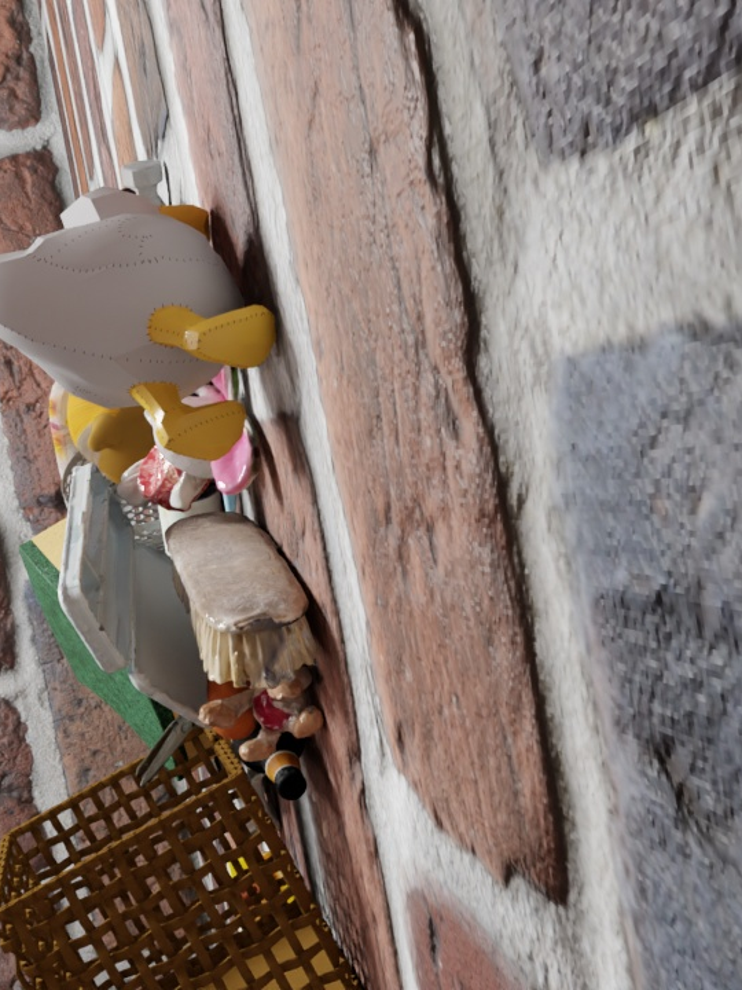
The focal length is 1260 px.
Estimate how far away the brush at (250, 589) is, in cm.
96.4
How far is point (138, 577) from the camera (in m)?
1.026
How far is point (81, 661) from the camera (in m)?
1.238
